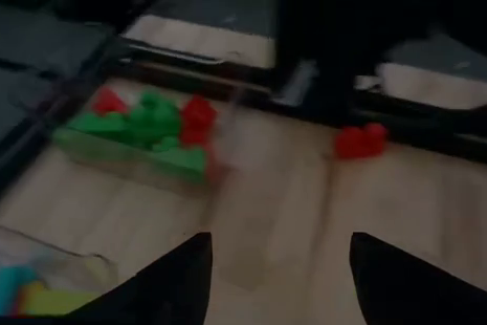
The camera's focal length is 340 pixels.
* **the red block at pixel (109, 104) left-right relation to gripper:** Left
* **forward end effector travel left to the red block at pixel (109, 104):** 35.9 centimeters
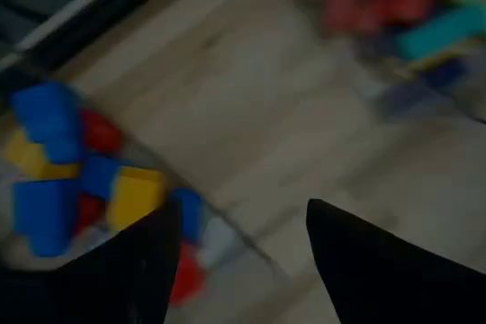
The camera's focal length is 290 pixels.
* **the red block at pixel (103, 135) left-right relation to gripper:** Left
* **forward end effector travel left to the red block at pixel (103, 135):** 14.1 centimeters
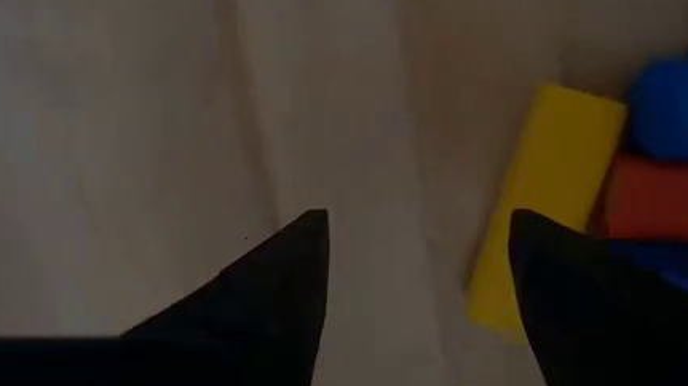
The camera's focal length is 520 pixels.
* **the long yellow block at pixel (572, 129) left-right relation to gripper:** Right
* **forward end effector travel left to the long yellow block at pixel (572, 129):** 4.4 centimeters
